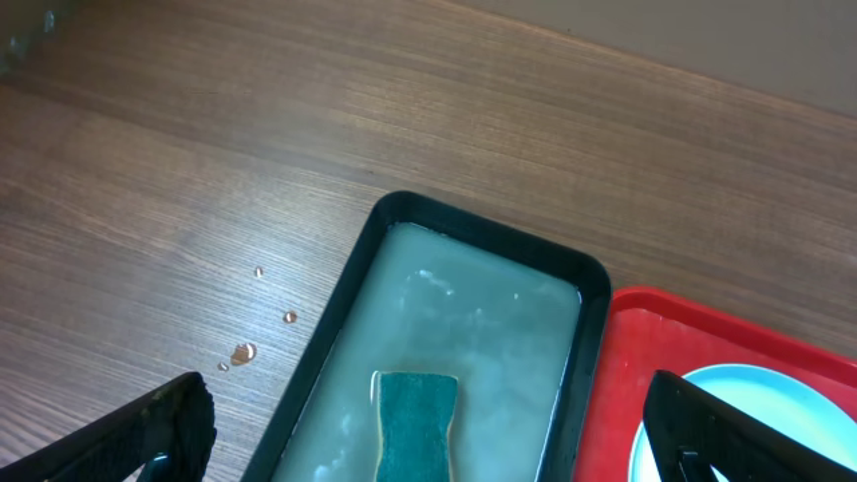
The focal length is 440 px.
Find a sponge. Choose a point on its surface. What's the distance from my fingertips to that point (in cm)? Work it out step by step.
Where the fingertips would meet: at (424, 395), depth ≈ 9.5 cm
Sponge: at (418, 395), depth ≈ 29.0 cm
Forward = object depth - fingertip depth = 29.0 - 9.5 = 19.5 cm
Right of the fingertips ≈ -0.6 cm
Down from the fingertips ≈ 6.9 cm
Total distance = √(forward² + right² + down²) = √(19.5² + (-0.6)² + 6.9²) = 20.7 cm
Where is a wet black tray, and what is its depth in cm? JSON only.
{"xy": [552, 259], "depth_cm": 34.2}
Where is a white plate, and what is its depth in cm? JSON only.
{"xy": [766, 394], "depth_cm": 32.1}
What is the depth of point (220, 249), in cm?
36.0
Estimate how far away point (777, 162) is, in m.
0.420
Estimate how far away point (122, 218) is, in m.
0.367
